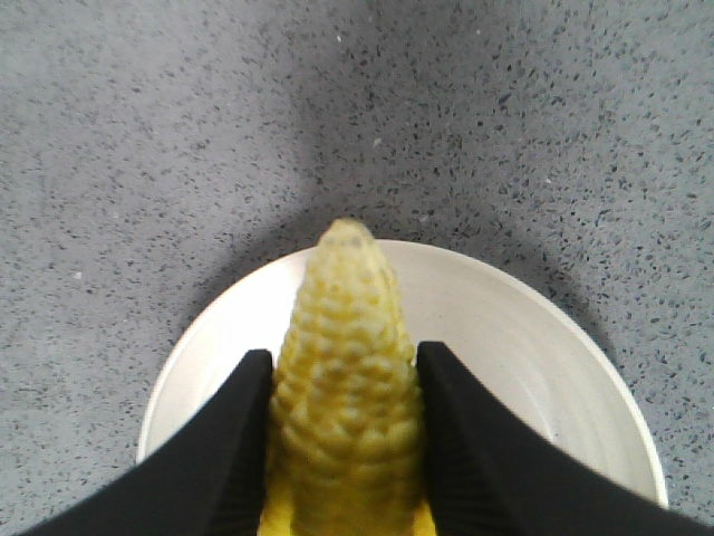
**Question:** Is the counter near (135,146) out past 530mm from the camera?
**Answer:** No

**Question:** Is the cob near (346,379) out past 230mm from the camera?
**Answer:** No

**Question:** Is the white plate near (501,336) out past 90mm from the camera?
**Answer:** Yes

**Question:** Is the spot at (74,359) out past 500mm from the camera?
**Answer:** No

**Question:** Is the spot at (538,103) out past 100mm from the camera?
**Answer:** Yes

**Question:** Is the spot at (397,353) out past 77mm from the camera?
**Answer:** Yes

